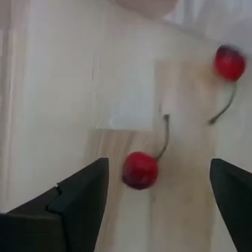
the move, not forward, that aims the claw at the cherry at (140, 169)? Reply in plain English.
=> It needs 0.9 centimeters to the left and 1.2 centimeters down.
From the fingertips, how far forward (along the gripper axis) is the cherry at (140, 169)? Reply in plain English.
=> Around 2.0 centimeters to go.
